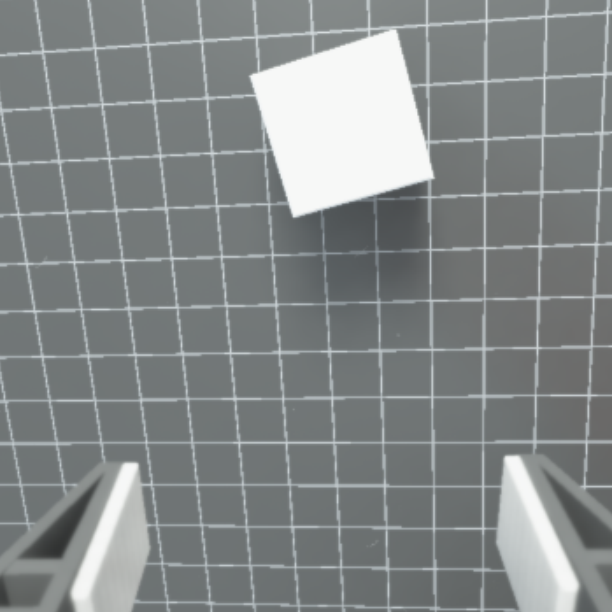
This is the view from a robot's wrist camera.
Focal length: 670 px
I'd like the distance from the camera to the block at x=342, y=123. [cm] Answer in JSON. -> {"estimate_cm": 23.9}
What's the distance from my viewpoint to point x=258, y=604? [cm] Answer in JSON. -> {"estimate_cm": 37.3}
Straight-line distance, the block at x=342, y=123 to point x=306, y=555? [cm] Answer in JSON. -> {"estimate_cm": 23.0}
Compute the depth of point x=306, y=555 in camera coordinates. [cm] Answer in JSON. -> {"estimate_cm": 36.0}
Give me the range from the camera to point x=162, y=325. [cm] Answer in JSON. -> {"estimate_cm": 32.8}
From this vantage point, how far off is point x=172, y=551? [cm] Answer in JSON. -> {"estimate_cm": 36.8}
What is the depth value of point x=395, y=20? [cm] Answer in JSON. -> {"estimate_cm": 27.5}
Point x=118, y=355 is how far from the camera? [cm] Answer in JSON. -> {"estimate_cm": 33.6}
